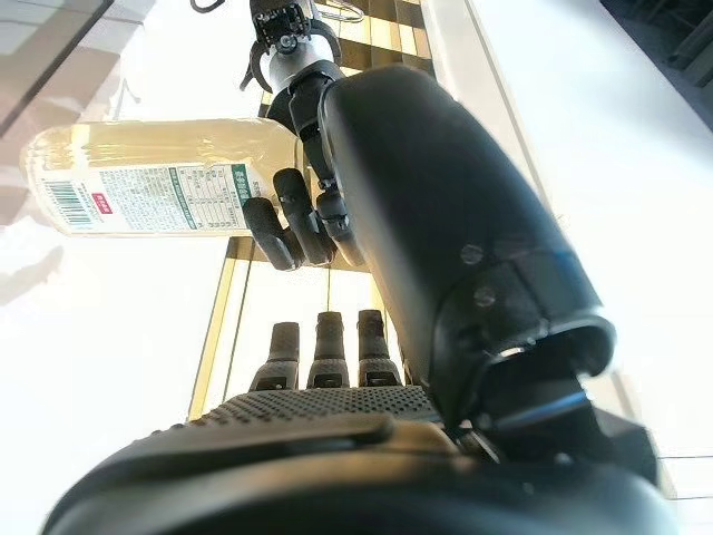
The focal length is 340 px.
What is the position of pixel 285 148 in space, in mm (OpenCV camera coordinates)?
(-33, -55, 168)

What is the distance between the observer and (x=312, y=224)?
6.82 inches

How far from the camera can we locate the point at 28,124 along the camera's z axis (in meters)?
0.282

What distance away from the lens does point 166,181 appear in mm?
177

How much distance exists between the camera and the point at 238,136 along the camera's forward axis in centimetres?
17.0

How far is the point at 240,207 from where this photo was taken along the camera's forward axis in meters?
0.181

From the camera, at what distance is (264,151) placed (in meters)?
0.168

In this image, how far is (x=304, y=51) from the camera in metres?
0.257

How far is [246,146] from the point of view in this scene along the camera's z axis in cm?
16.9
